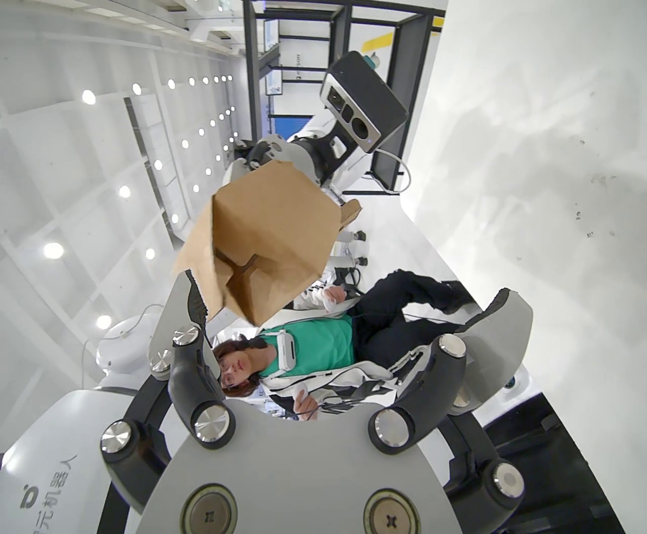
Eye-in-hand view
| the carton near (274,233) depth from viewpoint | 149 millimeters |
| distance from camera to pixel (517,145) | 253 millimeters |
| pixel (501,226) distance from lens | 283 millimeters |
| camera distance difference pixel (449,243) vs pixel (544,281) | 141 millimeters |
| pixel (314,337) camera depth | 1017 millimeters |
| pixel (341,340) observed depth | 1026 millimeters |
